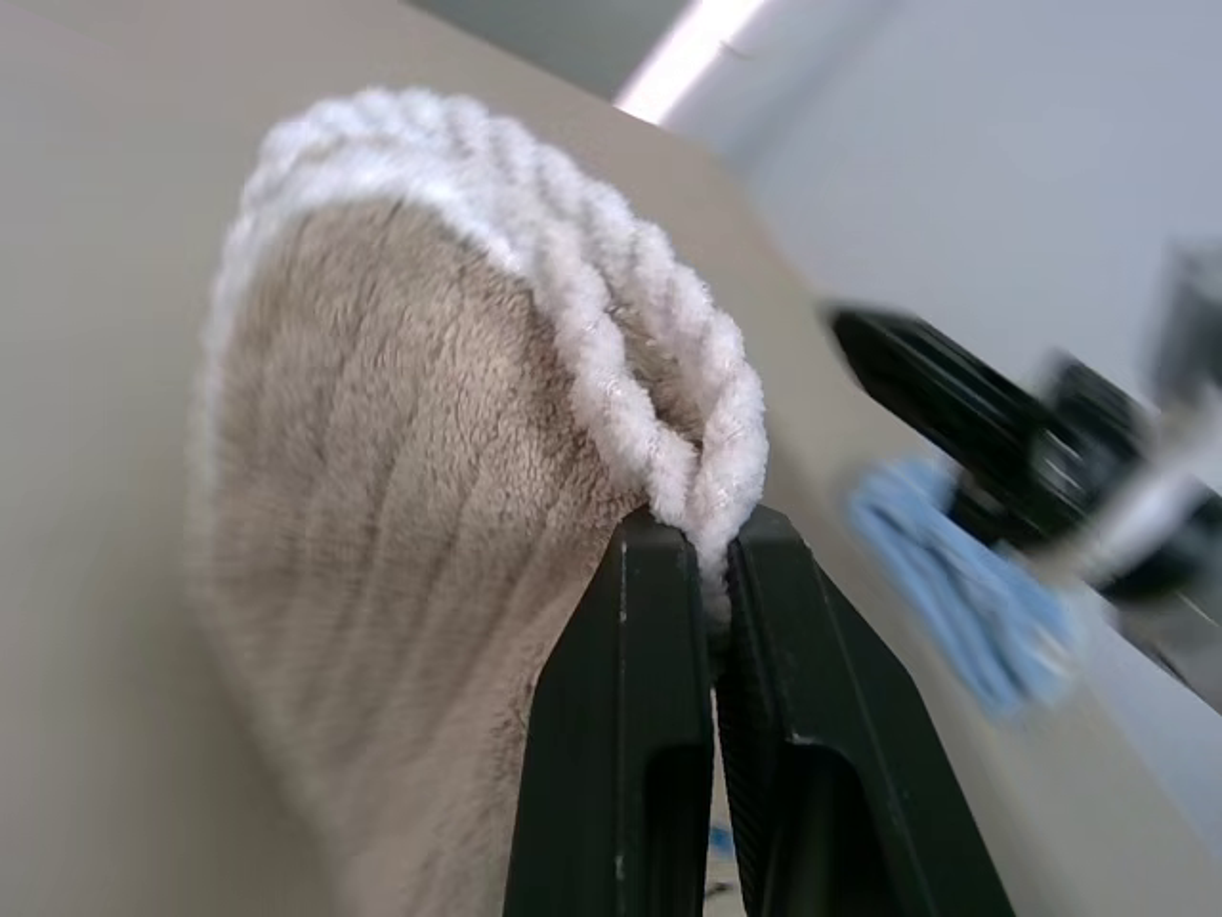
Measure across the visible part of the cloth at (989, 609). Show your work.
True span ≈ 16.3 cm
Endpoints: (876, 469), (1059, 697)
Span in the image = √((1059 − 876)² + (697 − 469)²) = 292 px
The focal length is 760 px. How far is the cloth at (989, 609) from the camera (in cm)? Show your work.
Distance from the camera = focal length × true span ÷ span in the image = 760 × 16.3 ÷ 292 = 42.4 cm
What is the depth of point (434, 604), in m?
0.114
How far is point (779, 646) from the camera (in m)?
0.068
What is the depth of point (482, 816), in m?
0.099
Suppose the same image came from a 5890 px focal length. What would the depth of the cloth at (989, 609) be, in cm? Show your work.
Distance from the camera = focal length × true span ÷ span in the image = 5890 × 16.3 ÷ 292 = 328.8 cm
